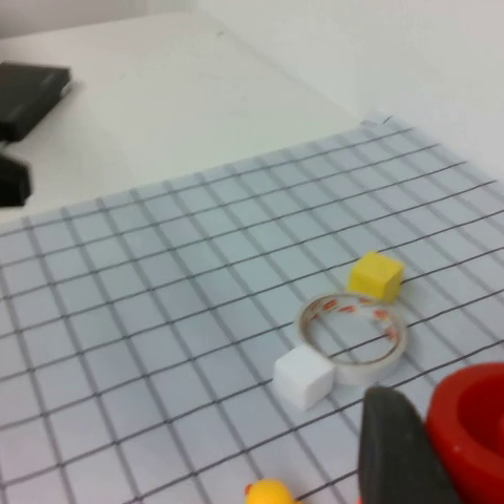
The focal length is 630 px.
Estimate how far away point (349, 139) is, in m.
0.803
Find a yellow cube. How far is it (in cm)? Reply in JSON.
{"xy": [376, 273], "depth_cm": 54.8}
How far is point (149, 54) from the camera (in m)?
1.026
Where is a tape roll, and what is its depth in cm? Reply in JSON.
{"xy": [351, 373], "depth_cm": 48.5}
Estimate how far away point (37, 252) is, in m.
0.622
